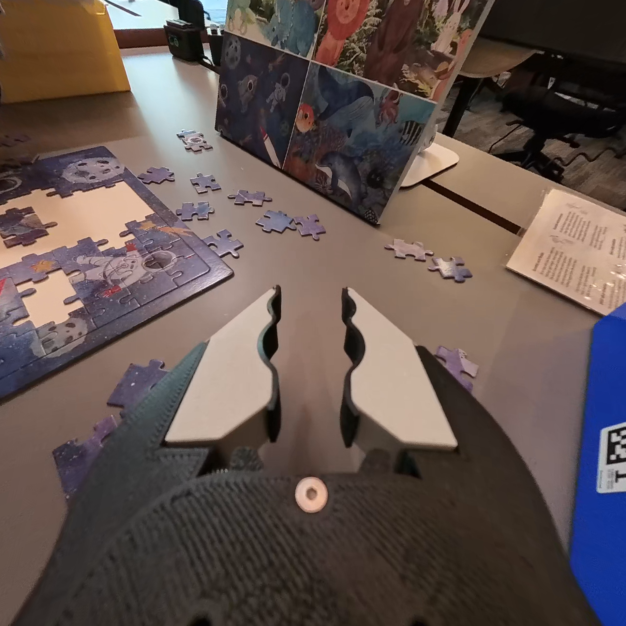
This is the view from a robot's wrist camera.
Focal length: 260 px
Which one is more in the foreground, the upright picture board located at (338, 118) or the blue bin located at (603, 440)?

the blue bin

Which one is more in the foreground, the printed sheet located at (575, 250) or the yellow box located at (57, 51)?

the printed sheet

Which one is more in the foreground, the point at (155, 438) or the point at (248, 248)?

the point at (155, 438)

Which one is more in the foreground, the point at (170, 128) or the point at (93, 241)?

the point at (93, 241)

Which one is more in the foreground, the point at (238, 405) or the point at (72, 236)?

the point at (238, 405)

What's the z-distance of the point at (556, 331) from the camera?

222 mm

Estimate, in the real 3D scene, the distance from the printed sheet located at (575, 250) to the yellow box located at (57, 51).

746 mm

distance from the blue bin located at (603, 440) to the upright picture board located at (338, 118)?

339 mm

